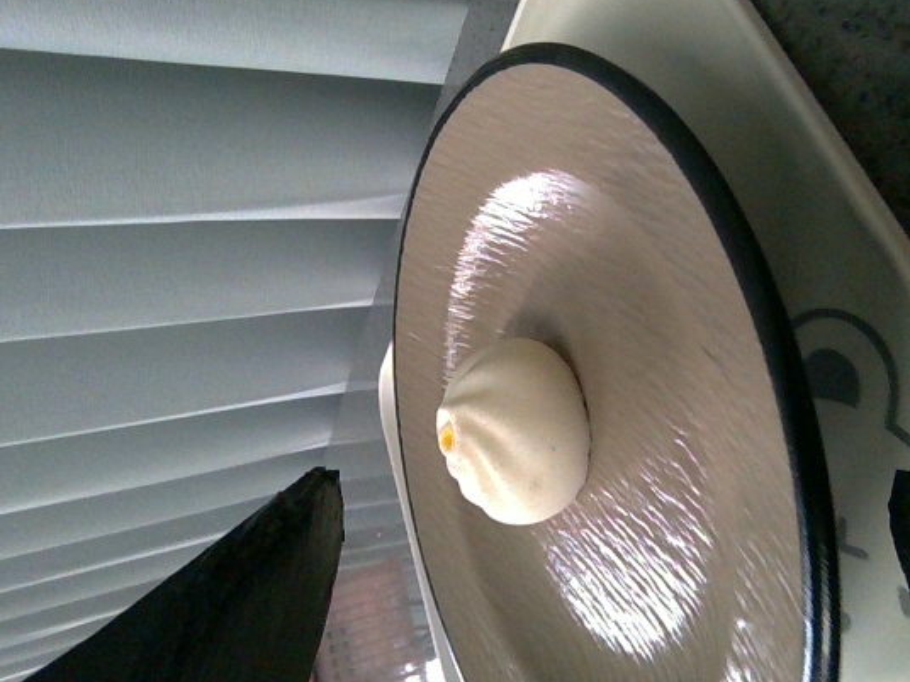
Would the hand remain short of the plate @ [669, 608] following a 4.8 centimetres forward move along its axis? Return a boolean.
False
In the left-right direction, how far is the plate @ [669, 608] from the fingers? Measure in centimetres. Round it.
Right by 2 centimetres
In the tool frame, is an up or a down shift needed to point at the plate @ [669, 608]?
Down
